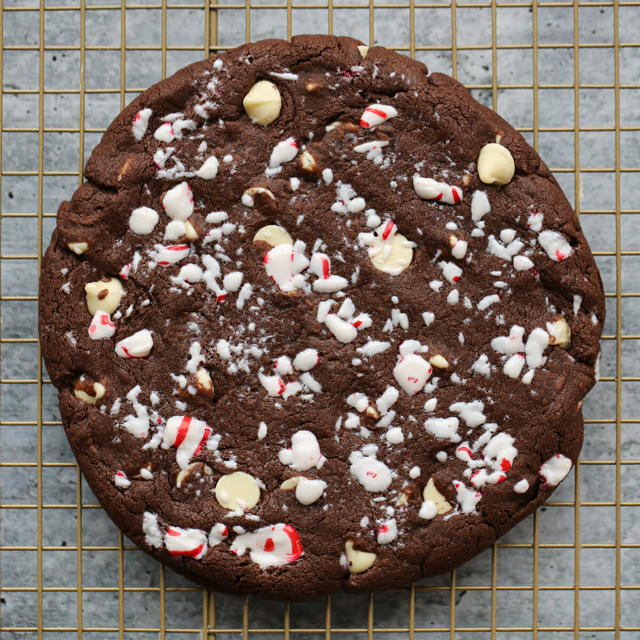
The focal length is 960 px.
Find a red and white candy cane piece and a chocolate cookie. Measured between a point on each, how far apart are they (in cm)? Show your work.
Red and white candy cane piece: pixel (270, 545), depth ≈ 23.9 cm
Chocolate cookie: pixel (317, 320), depth ≈ 24.1 cm
Gap in the image plane ≈ 5.8 cm
Depth gap = 24.1 - 23.9 = 0.2 cm
Total distance = √(gap in the image plane² + depth gap²) = √(5.8² + 0.2²) = 5.8 cm
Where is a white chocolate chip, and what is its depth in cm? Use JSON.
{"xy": [262, 103], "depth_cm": 24.0}
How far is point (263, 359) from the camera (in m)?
0.242
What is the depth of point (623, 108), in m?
0.262
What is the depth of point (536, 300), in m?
0.242
